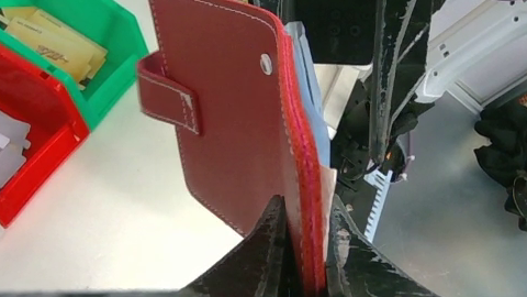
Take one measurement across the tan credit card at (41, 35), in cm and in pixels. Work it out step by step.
Real size ≈ 9.4 cm
Opposite edges: (14, 16), (89, 70)
Size in the image = √((89 − 14)² + (70 − 16)²) = 92 px
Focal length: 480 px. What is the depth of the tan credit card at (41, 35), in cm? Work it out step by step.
Distance = focal length × real size ÷ size in the image = 480 × 9.4 ÷ 92 = 49.0 cm
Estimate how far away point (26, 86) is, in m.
0.437
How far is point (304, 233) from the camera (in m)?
0.097
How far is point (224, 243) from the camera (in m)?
0.531
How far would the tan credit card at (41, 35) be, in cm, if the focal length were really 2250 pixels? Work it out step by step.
Distance = focal length × real size ÷ size in the image = 2250 × 9.4 ÷ 92 = 229.9 cm
